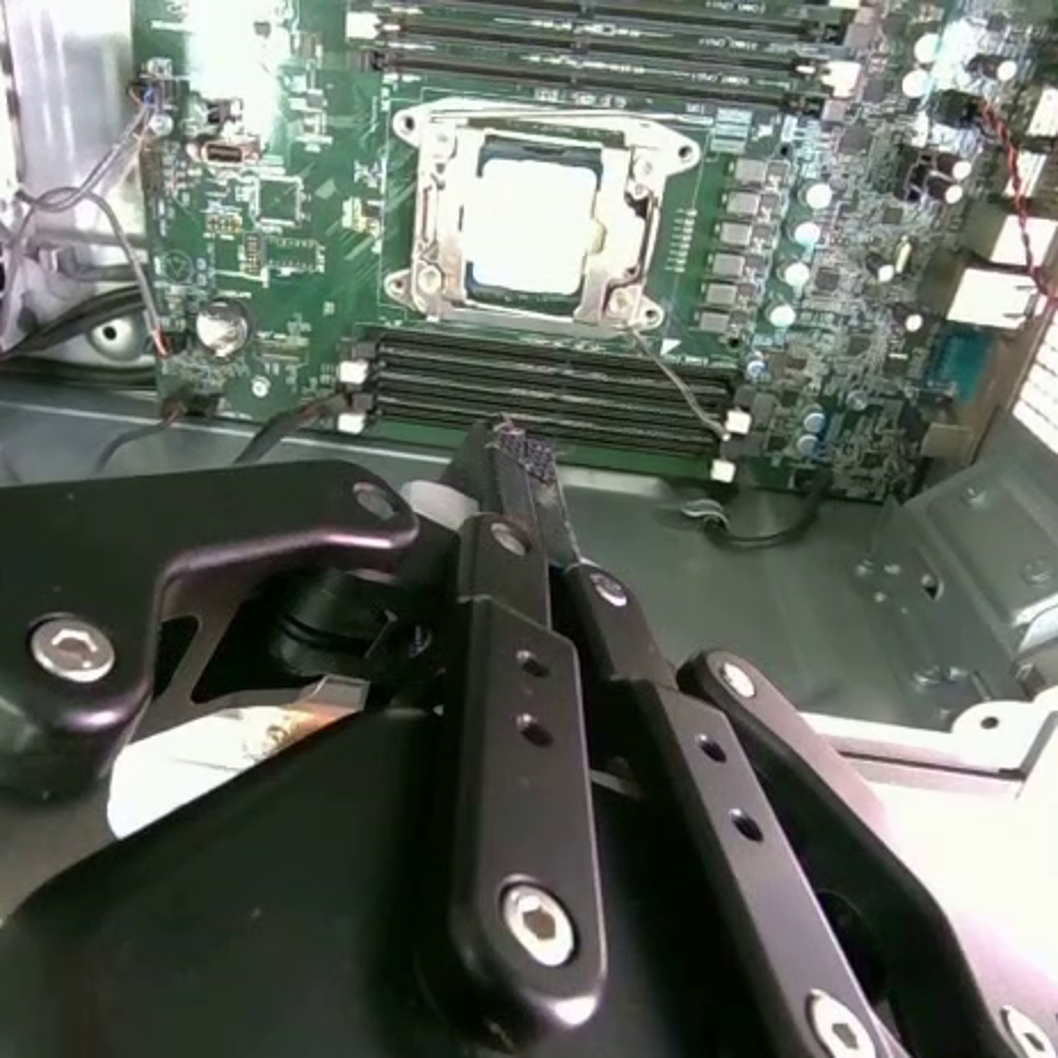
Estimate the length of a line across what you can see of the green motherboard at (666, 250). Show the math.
Physical size ≈ 29.5 cm
Opposite edges: (151, 250), (1011, 250)
Apparent size = 1011 - 151 = 860 px
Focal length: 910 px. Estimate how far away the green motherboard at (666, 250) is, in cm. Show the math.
Distance from the camera = focal length · physical size / apparent size = 910 · 29.5 / 860 = 31.2 cm
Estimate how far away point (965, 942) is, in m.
0.09
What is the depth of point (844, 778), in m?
0.11
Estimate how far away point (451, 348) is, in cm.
34.4
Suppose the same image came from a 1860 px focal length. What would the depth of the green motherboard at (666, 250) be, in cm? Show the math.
Distance from the camera = focal length · physical size / apparent size = 1860 · 29.5 / 860 = 63.8 cm
